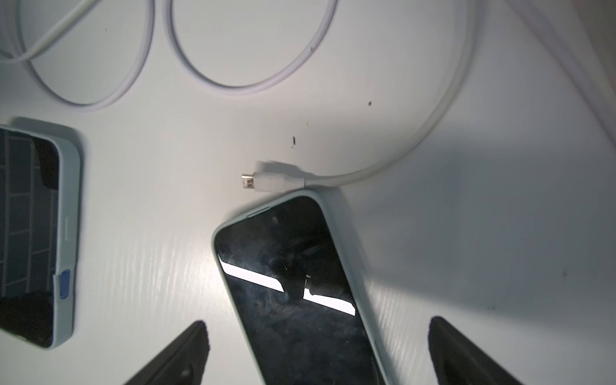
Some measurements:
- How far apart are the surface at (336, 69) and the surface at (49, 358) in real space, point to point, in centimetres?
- 30.6 cm
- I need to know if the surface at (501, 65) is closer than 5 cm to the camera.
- no
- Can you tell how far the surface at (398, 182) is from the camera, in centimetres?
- 12.3 cm
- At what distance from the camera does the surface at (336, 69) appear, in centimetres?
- 12.9 cm
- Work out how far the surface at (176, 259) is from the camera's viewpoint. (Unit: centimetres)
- 15.6 cm
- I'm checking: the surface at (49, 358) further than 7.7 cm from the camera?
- yes
